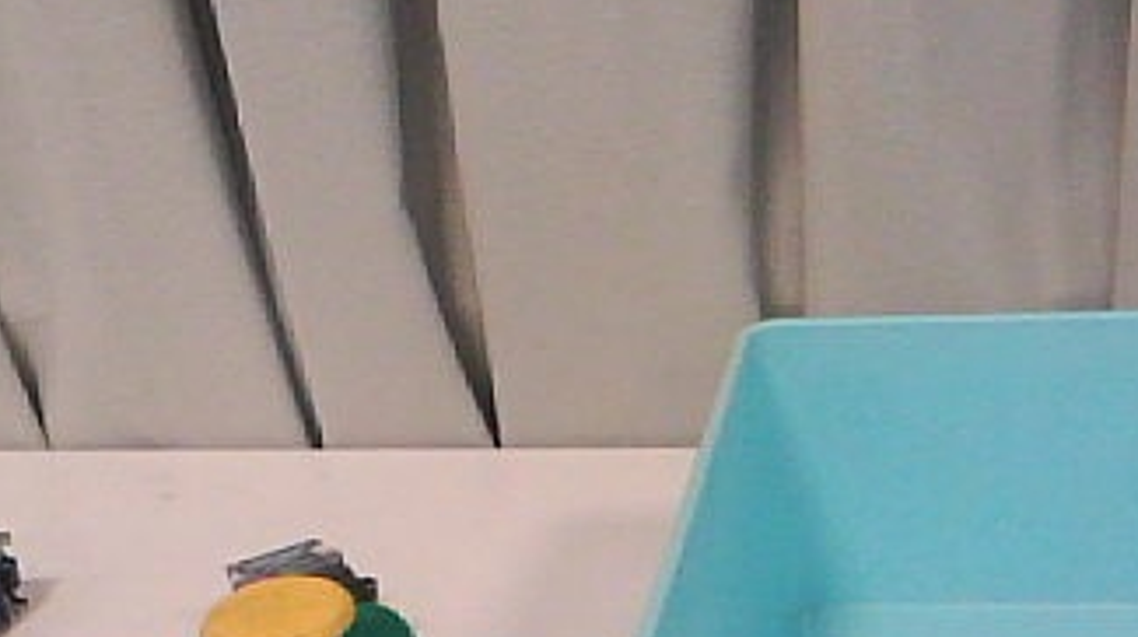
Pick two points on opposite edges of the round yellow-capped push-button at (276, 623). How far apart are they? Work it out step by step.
Real span ≈ 3.7 cm
Edges: (204, 623), (348, 623)
Span in the image = 348 − 204 = 144 px
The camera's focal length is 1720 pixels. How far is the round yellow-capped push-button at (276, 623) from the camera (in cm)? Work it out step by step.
Distance = focal length × real span ÷ span in the image = 1720 × 3.7 ÷ 144 = 44.2 cm
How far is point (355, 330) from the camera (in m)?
0.696
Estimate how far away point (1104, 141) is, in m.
0.636
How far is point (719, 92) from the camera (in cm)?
62.3
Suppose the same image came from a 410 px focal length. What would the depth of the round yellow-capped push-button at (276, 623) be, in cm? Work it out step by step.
Distance = focal length × real span ÷ span in the image = 410 × 3.7 ÷ 144 = 10.5 cm
